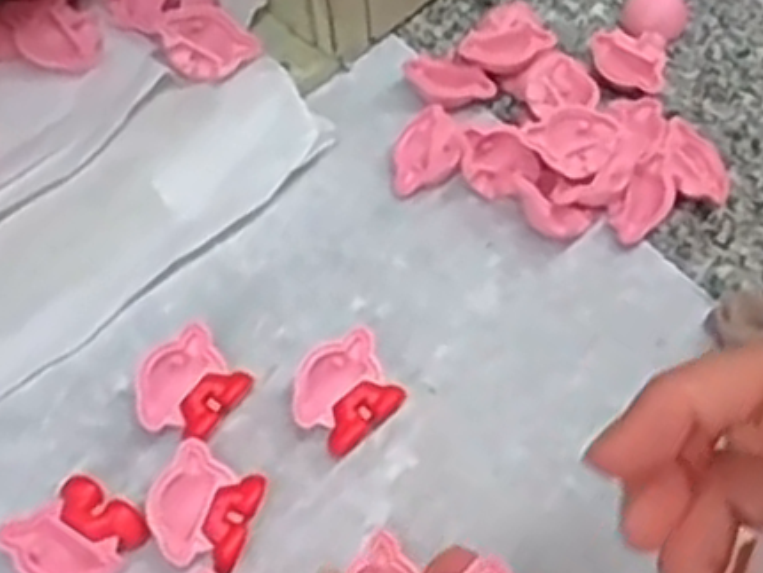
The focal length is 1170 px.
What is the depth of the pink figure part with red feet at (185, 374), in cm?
39.7
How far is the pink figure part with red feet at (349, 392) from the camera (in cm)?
40.2
